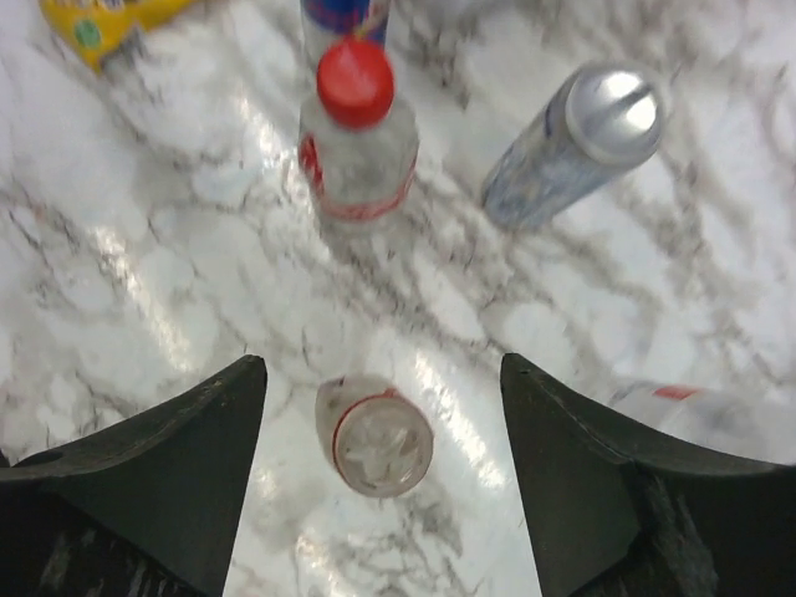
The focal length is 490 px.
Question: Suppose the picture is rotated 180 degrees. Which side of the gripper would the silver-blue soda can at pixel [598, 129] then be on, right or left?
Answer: left

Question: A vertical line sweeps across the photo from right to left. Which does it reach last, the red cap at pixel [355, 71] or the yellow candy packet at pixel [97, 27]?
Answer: the yellow candy packet

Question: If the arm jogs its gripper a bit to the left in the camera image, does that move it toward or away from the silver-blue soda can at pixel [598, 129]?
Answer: away from

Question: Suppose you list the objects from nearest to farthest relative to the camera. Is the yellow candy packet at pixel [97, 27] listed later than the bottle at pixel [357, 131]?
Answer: yes

